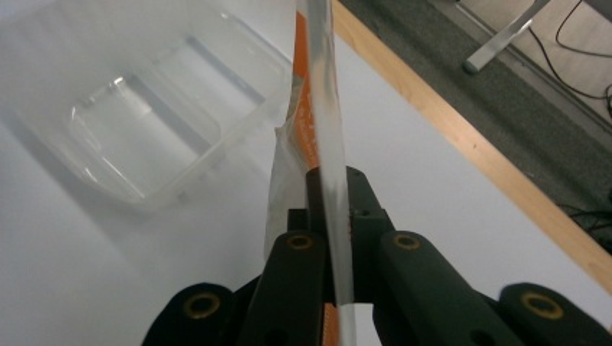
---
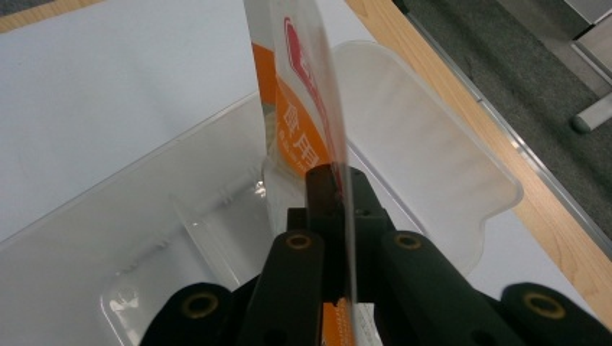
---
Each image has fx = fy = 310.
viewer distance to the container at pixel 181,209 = 203 millimetres
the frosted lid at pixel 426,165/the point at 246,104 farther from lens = the frosted lid at pixel 426,165
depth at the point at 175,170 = 162 millimetres
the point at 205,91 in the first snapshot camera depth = 315 millimetres
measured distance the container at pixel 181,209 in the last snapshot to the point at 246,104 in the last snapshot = 91 millimetres
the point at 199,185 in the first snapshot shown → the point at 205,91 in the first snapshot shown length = 99 millimetres
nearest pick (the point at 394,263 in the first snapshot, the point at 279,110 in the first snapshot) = the point at 394,263 in the first snapshot
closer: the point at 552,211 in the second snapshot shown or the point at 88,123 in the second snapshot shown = the point at 88,123 in the second snapshot shown
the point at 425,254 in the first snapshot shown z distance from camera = 68 millimetres
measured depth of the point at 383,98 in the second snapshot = 205 millimetres
